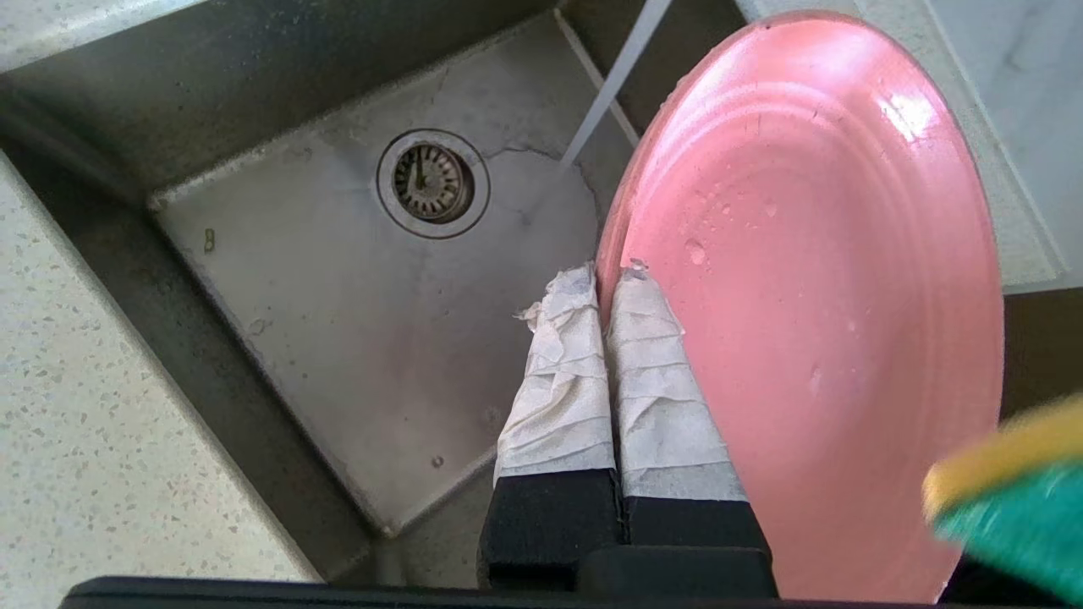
Width across the drain strainer seen at (430, 172), please. Give it in millimetres. Format: JSON
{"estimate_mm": 116}
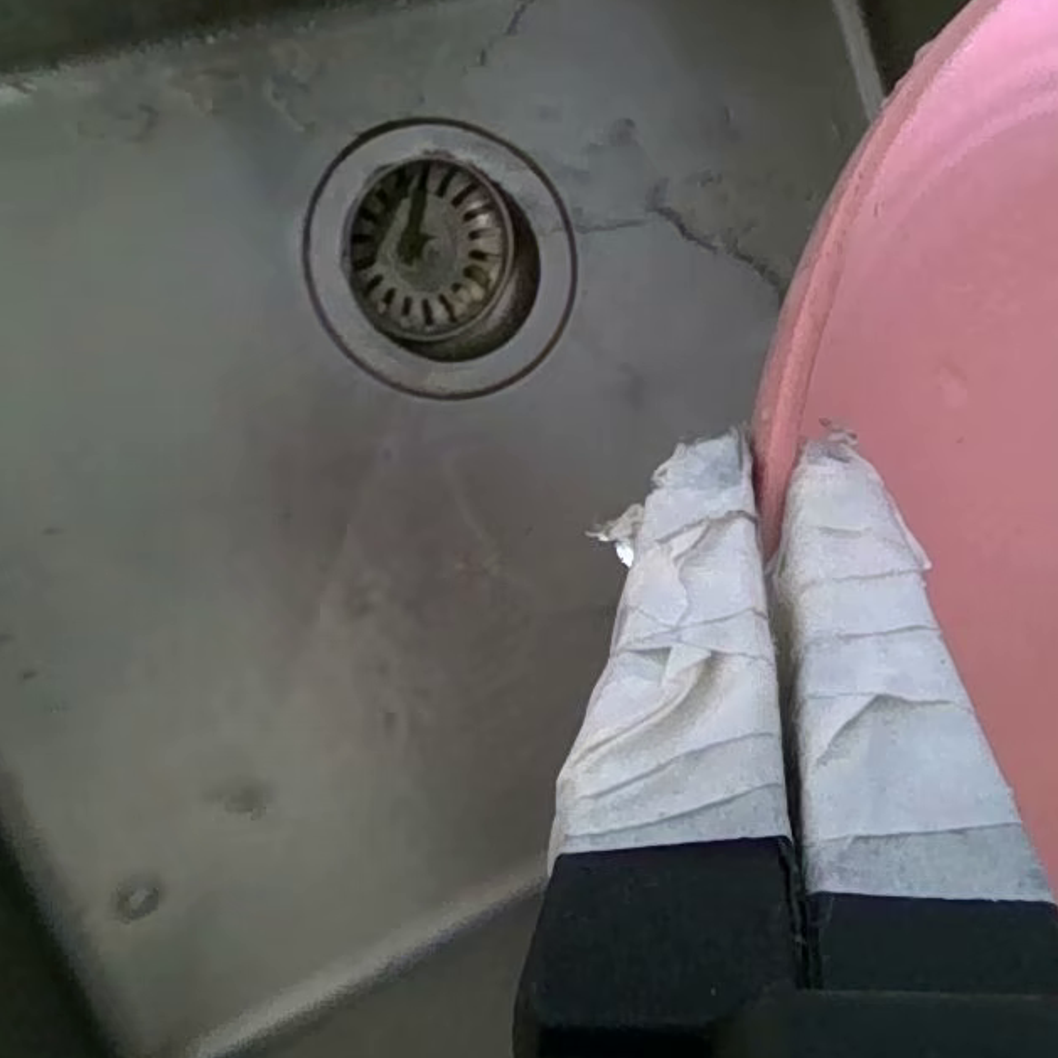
Width across the round drain strainer seen at (430, 246), please. Give it in millimetres. Format: JSON
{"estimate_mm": 72}
